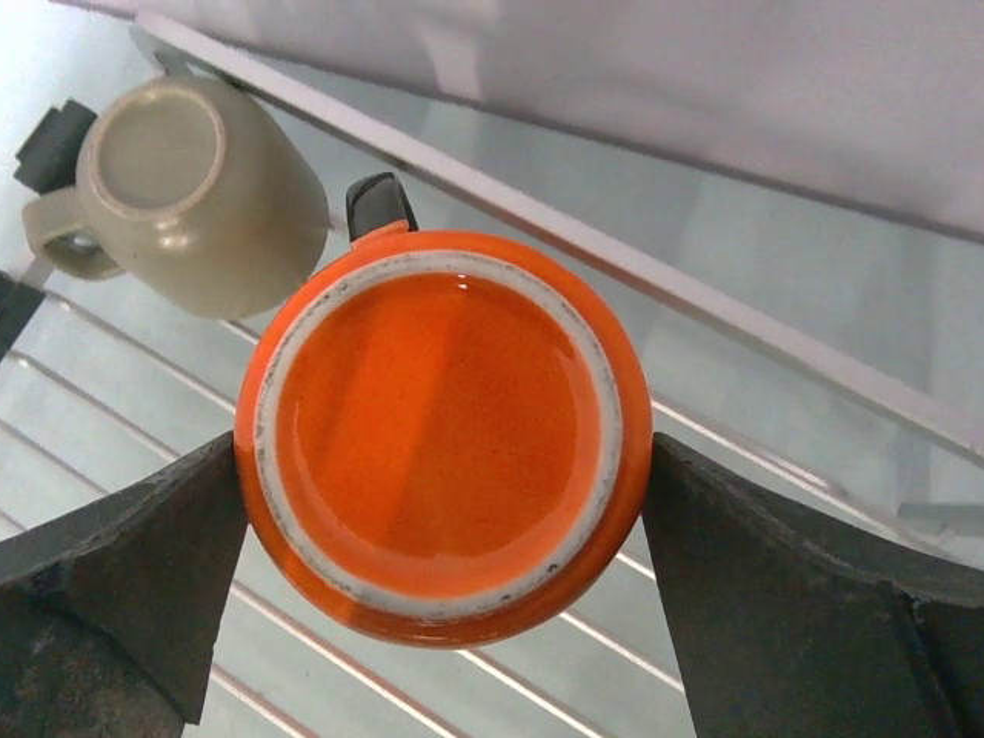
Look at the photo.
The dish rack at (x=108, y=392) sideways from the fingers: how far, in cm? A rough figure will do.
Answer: Around 14 cm left.
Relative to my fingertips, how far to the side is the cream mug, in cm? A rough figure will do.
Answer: It's 7 cm left.
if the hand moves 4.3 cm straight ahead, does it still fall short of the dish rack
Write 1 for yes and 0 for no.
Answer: 1
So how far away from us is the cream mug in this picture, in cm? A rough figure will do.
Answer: 17 cm or so.
